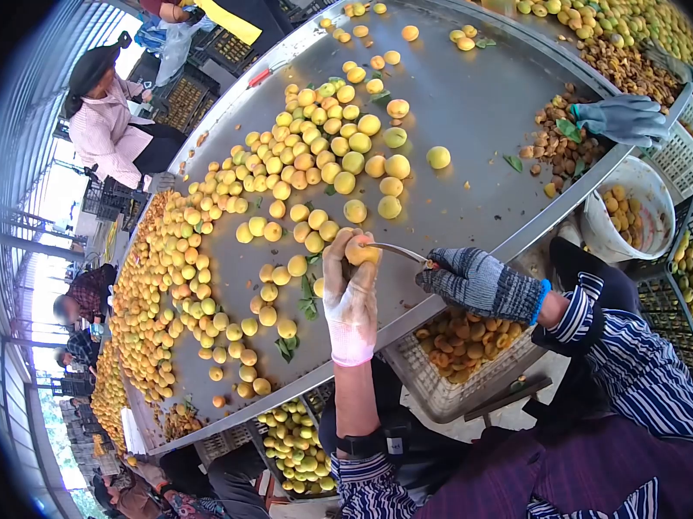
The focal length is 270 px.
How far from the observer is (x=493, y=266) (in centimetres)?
23.3

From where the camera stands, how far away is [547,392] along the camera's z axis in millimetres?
539

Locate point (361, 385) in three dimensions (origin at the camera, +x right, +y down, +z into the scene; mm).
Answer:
(16, 156, 303)

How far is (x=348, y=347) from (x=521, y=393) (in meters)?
0.655

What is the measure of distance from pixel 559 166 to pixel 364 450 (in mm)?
546

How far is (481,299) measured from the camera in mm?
228

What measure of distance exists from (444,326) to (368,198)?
1.458 feet

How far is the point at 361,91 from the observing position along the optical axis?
0.568 m

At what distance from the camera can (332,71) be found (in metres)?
0.614

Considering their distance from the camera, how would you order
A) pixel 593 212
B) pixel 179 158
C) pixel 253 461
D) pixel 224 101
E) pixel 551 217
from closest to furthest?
1. pixel 551 217
2. pixel 593 212
3. pixel 253 461
4. pixel 224 101
5. pixel 179 158

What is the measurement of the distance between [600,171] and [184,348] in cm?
116.6

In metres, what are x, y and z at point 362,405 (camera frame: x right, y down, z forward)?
(0.017, 0.186, 0.303)

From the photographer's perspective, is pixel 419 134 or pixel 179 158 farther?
pixel 179 158

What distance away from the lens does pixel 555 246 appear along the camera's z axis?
0.486 m

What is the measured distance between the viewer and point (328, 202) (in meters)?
0.543

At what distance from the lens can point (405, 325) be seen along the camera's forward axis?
15.63 inches

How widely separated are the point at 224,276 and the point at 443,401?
66.8 centimetres

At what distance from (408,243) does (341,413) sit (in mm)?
290

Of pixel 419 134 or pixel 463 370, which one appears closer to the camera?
pixel 419 134

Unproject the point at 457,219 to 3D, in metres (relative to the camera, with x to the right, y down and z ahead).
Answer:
(0.184, -0.068, 0.411)

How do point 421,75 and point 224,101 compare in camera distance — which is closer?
point 421,75

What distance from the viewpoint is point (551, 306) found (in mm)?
199

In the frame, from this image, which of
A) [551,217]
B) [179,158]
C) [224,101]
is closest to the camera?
[551,217]
